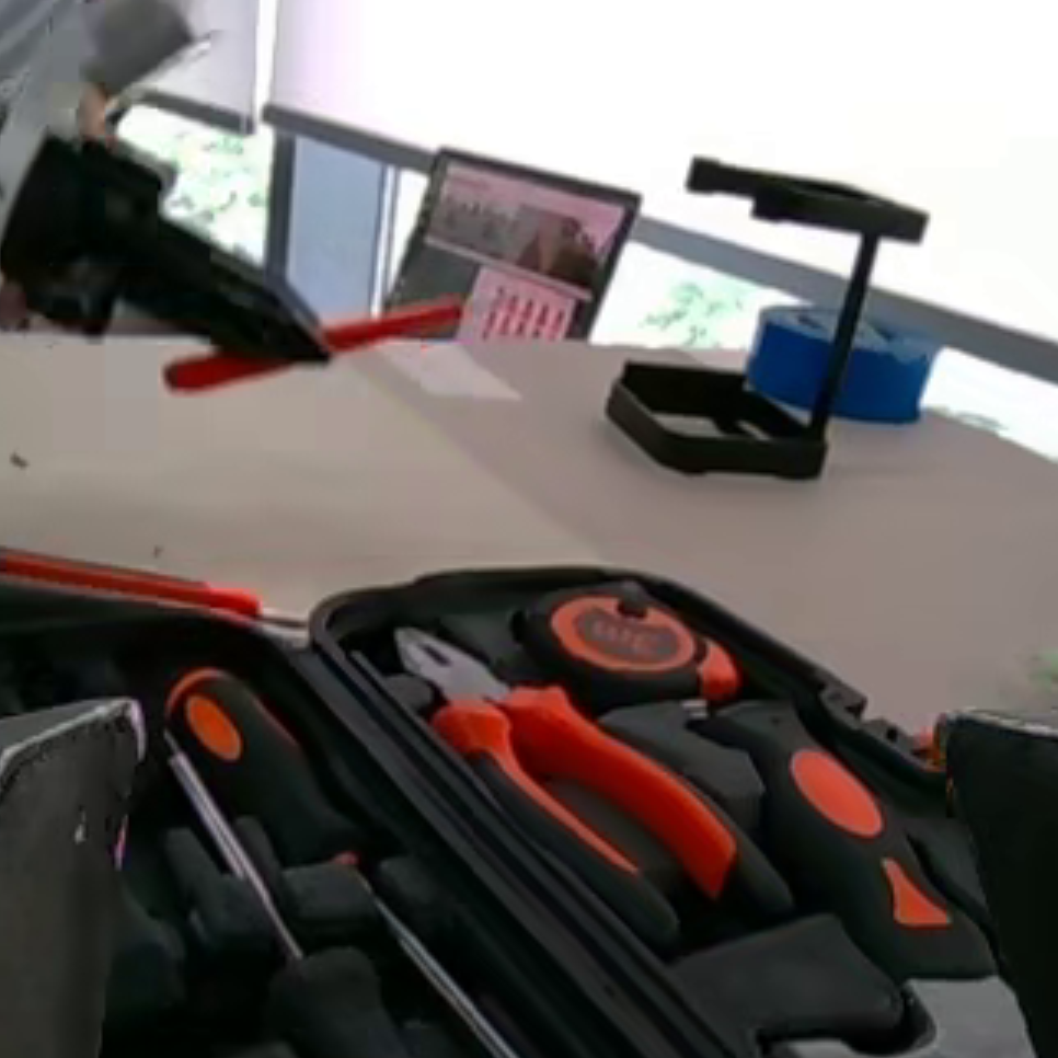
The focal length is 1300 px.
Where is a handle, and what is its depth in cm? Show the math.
Pixel: (251, 760)
Edges: (222, 799), (297, 747)
Size in pixels = √((297 − 222)² + (799 − 747)²) = 91 px
True size ≈ 2.3 cm
Depth = focal length × true size / size in pixels = 1300 × 2.3 / 91 = 32.9 cm
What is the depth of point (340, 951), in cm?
25.7
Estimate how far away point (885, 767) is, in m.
0.355
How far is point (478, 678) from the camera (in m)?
0.370
